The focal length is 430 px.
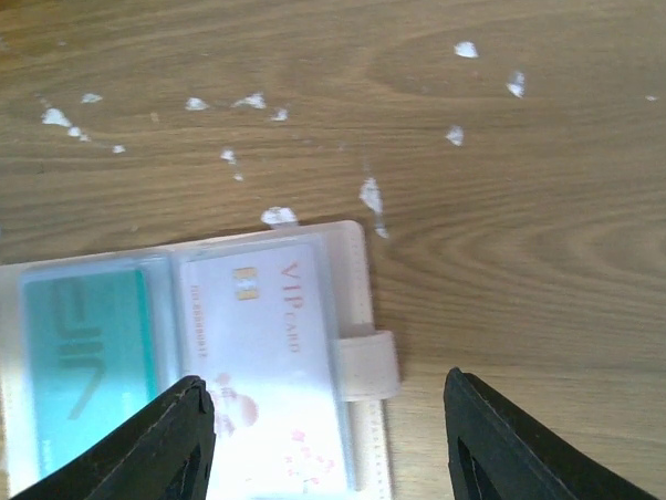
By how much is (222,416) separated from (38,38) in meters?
0.182

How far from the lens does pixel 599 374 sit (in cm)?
14.4

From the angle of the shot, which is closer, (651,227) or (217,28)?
(651,227)

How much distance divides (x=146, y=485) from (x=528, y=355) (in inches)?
4.95

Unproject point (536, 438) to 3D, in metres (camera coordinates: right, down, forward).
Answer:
(0.030, 0.028, 0.065)

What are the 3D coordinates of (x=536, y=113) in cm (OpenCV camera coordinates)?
(7.0, -4.7, 15.0)

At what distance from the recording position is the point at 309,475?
0.150 meters

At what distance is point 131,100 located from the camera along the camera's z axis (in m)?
0.179

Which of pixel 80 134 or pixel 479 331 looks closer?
pixel 479 331

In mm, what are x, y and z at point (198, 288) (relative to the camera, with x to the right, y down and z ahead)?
(-50, 14, 161)

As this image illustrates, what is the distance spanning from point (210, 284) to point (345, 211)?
57 millimetres

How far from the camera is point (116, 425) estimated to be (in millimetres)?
164

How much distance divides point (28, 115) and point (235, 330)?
137mm

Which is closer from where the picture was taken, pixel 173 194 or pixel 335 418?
pixel 335 418

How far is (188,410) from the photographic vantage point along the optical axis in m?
0.084

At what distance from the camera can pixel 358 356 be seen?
14.6 centimetres

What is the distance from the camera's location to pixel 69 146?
0.183m

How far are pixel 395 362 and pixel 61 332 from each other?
13.1 centimetres

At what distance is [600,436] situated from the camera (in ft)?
0.469

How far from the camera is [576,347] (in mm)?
145

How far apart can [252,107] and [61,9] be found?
0.337 ft
